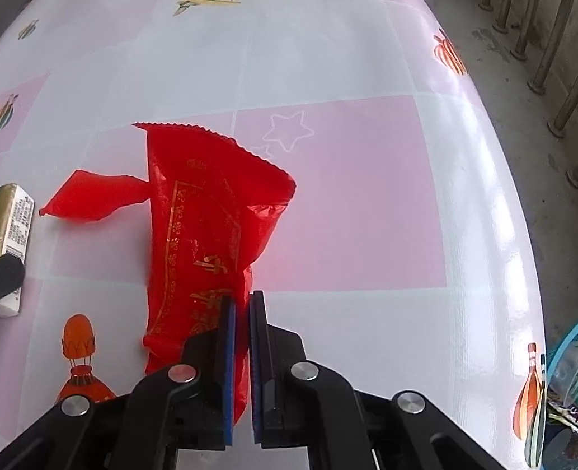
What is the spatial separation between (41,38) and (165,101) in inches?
11.52

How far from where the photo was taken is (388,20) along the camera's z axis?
0.191 meters

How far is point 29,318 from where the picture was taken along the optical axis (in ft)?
0.465

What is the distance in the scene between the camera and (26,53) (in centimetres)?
27.9

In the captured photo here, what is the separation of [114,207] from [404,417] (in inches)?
5.93

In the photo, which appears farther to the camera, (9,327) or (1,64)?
(1,64)

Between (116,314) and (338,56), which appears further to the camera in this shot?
(338,56)

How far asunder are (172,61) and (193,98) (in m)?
0.050

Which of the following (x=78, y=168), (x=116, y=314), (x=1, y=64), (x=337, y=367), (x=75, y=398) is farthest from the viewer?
(x=1, y=64)

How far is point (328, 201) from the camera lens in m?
0.145

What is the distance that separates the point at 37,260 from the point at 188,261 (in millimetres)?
107

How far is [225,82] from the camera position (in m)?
0.187

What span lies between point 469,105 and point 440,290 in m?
0.104

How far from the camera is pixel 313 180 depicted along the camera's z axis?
0.150 metres

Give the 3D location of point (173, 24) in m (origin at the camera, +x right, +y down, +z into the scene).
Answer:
(-0.088, -0.171, 0.230)

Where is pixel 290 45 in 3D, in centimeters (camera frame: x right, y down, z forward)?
(0.4, -11.7, 19.2)

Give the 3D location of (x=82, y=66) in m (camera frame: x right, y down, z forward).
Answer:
(-0.173, -0.145, 0.231)

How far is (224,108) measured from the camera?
17.8 centimetres

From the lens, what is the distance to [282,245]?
14.0cm

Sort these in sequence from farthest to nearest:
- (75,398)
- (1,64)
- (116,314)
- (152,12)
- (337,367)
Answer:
(1,64) > (152,12) > (116,314) > (337,367) > (75,398)

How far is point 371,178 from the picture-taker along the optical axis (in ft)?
0.480

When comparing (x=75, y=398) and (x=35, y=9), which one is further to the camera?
(x=35, y=9)
